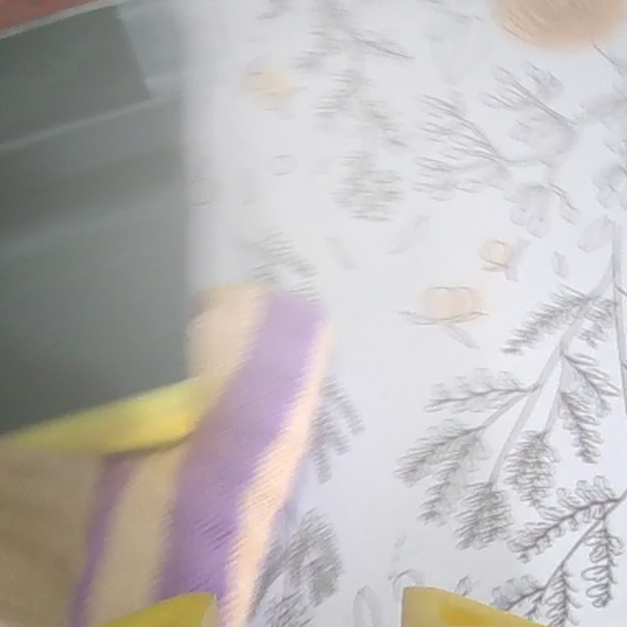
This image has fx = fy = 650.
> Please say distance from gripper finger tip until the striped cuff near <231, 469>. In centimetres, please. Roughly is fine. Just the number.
4
